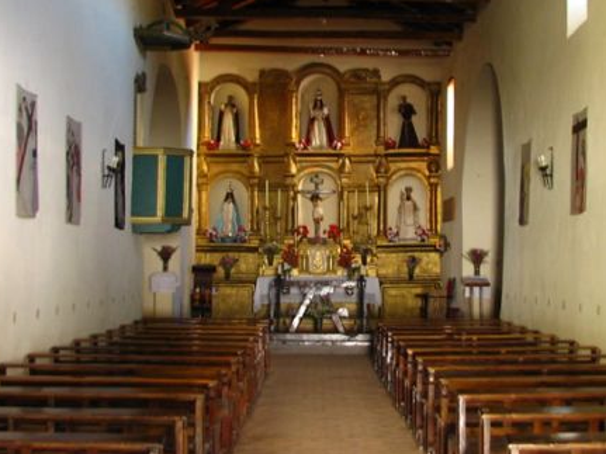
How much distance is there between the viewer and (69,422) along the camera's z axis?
15.0ft

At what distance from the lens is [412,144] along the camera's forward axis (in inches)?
772

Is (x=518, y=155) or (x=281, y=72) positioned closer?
(x=518, y=155)

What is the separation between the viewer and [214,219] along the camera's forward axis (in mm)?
19625

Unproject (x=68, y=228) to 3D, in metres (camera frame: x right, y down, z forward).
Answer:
(-2.48, 0.01, 9.45)

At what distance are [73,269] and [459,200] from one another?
364 inches

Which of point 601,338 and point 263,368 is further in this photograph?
point 263,368

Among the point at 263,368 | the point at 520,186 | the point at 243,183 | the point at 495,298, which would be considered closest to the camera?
the point at 263,368

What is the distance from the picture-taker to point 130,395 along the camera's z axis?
5.15 metres

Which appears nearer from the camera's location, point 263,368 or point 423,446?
point 423,446

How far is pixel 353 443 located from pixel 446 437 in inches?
58.9

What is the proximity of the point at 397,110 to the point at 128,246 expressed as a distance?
8.92 metres

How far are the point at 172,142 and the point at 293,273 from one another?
337cm

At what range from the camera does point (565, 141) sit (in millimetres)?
10486

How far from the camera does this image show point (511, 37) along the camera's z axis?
1348 cm

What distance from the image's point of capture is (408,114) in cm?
1979

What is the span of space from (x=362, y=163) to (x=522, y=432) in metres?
14.9

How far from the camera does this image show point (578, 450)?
3707mm

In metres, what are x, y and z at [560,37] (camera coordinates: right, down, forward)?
(3.11, -2.29, 10.68)

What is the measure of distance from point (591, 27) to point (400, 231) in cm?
1021

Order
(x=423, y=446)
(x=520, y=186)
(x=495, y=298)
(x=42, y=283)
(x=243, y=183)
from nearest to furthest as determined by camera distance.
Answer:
(x=423, y=446), (x=42, y=283), (x=520, y=186), (x=495, y=298), (x=243, y=183)

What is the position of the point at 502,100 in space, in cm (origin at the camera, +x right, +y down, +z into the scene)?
(318, -202, 1411)

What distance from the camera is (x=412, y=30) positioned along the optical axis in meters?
19.1
